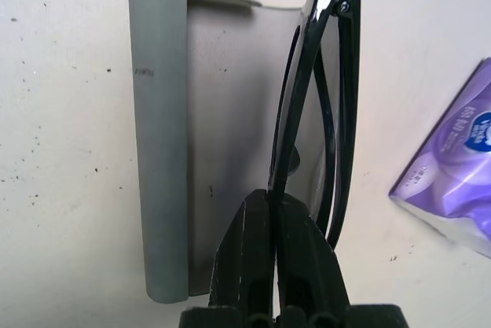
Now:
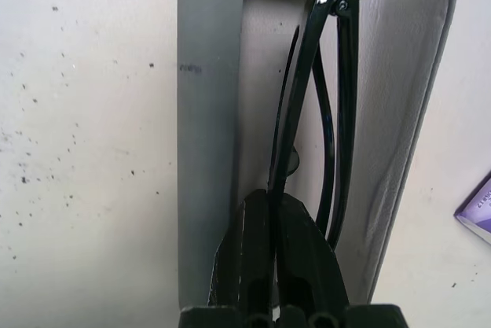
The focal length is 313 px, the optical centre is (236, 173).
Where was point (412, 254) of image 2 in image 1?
[357, 232]
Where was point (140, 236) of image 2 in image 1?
[106, 230]
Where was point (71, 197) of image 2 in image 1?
[36, 196]
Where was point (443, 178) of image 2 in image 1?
[376, 163]
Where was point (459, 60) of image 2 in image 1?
[378, 62]
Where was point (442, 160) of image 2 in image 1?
[373, 147]
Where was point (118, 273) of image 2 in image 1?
[86, 267]
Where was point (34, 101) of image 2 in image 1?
out of view
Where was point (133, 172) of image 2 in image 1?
[96, 170]
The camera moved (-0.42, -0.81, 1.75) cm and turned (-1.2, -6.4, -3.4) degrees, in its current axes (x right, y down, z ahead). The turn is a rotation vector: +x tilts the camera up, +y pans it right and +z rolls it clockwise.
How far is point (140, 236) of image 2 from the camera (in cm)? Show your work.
Match in image 1: (106, 230)
Lens distortion: small
Corrected for the turn = (106, 230) rotated by (1.2, 6.4, 3.4) degrees = (143, 215)
Shift in y = 215 − 236 = -21 px
Pixels from centre = 215 − 173 = 42 px
Depth = (focal length × move down − pixels from centre × move ahead) ÷ shift = (313 × (-0.81) − 42 × 1.75) ÷ (-21) = (-253.53 − 73.5) ÷ (-21) = -327.03 ÷ (-21) = 15.6 cm
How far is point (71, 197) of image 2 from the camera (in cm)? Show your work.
Match in image 1: (36, 196)
Lens distortion: small
Corrected for the turn = (36, 196) rotated by (1.2, 6.4, 3.4) degrees = (82, 178)
Shift in y = 178 − 197 = -19 px
Pixels from centre = 178 − 173 = 5 px
Depth = (focal length × move down − pixels from centre × move ahead) ÷ shift = (313 × (-0.81) − 5 × 1.75) ÷ (-19) = (-253.53 − 8.75) ÷ (-19) = -262.28 ÷ (-19) = 13.8 cm
